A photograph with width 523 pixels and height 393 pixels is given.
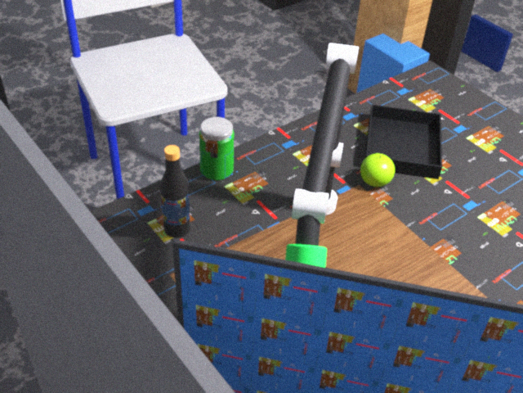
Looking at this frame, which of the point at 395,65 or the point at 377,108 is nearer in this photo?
the point at 377,108

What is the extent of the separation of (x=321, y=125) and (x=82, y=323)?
0.572 meters

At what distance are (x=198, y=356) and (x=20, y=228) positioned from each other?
54.5cm

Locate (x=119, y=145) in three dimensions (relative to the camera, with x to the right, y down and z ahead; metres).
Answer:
(-0.573, -0.207, 2.711)

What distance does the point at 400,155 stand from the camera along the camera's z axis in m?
1.748

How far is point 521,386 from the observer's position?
3.059 feet

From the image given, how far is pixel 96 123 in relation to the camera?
2.810 metres

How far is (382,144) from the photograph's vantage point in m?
1.777

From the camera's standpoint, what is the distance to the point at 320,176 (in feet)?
3.932

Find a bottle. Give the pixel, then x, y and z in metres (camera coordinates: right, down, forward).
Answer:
[175,196], at (-0.183, -0.001, 1.420)

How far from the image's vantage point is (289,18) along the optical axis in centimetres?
352.1

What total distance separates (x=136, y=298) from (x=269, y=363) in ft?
1.401

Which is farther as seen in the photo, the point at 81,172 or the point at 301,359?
the point at 81,172

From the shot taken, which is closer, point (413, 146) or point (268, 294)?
point (268, 294)

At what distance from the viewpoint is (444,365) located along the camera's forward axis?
937 mm

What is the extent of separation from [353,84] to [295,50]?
422mm

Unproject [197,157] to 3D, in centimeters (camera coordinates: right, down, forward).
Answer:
(-25.6, -15.5, 267.6)

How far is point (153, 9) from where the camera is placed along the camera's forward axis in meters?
3.531
